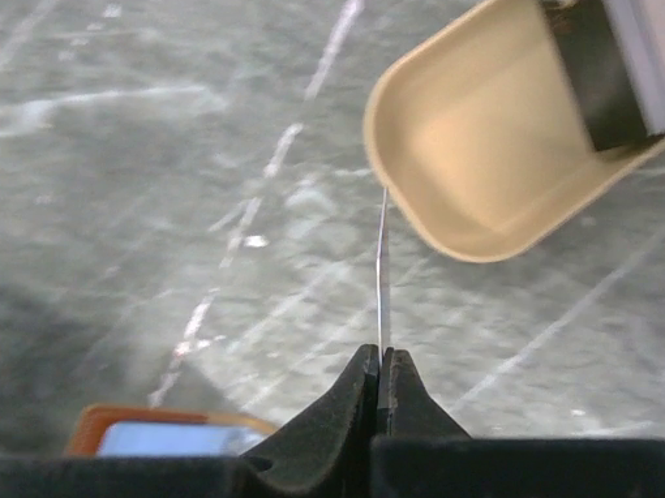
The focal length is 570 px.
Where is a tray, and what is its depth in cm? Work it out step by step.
Pixel: (488, 166)
Endpoints: (462, 17), (594, 198)
Apparent size = sqrt((594 - 462)**2 + (198 - 17)**2) = 224 px
Physical size ~ 11.2 cm
Depth = focal length * physical size / apparent size = 570 * 11.2 / 224 = 28.5 cm
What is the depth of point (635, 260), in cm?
31.7
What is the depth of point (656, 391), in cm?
32.9
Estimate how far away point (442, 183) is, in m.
0.298
